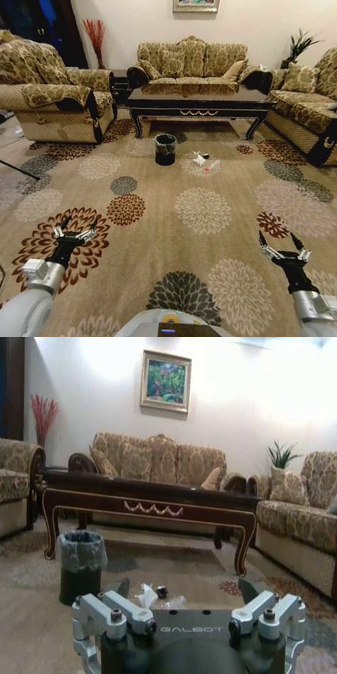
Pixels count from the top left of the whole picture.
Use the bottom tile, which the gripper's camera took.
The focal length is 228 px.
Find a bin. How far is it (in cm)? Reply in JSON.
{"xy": [81, 566], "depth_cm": 115.8}
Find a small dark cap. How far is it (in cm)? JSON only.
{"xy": [161, 592], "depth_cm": 135.0}
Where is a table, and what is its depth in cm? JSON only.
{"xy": [149, 501], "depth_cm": 172.8}
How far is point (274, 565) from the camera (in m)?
2.177
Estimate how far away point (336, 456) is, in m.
2.307
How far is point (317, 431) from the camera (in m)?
3.675
